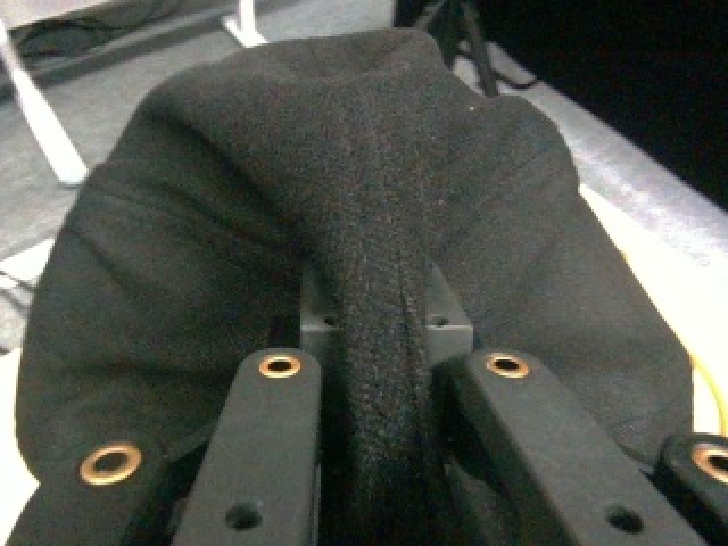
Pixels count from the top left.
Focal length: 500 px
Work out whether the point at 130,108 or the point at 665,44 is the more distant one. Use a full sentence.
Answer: When the point at 130,108 and the point at 665,44 are compared by camera distance, the farther is the point at 130,108.
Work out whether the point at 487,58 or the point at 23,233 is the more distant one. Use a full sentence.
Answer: When the point at 487,58 and the point at 23,233 are compared by camera distance, the farther is the point at 487,58.
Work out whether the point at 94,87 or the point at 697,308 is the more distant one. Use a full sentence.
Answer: When the point at 94,87 and the point at 697,308 are compared by camera distance, the farther is the point at 94,87.
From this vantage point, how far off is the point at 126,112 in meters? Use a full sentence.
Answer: By my estimate, the point at 126,112 is 1.4 m from the camera.
